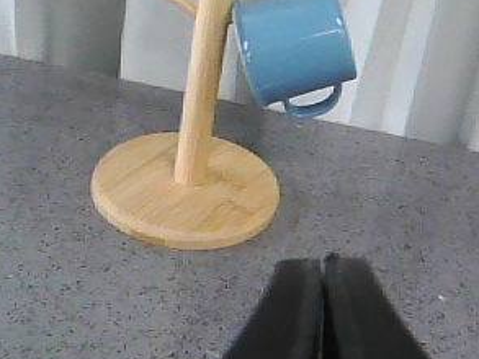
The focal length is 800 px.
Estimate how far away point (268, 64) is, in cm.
49.2
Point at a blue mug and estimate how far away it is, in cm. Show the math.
Position in the image: (295, 43)
Endpoints: (243, 65), (349, 44)
Size in the image = sqrt((349 - 243)^2 + (65 - 44)^2) = 108 px
Physical size: about 6.8 cm
Depth = focal length * physical size / size in the image = 800 * 6.8 / 108 = 50.4 cm
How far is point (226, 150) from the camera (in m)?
0.609
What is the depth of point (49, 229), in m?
0.511
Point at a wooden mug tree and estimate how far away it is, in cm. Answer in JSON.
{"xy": [179, 190], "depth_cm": 55.5}
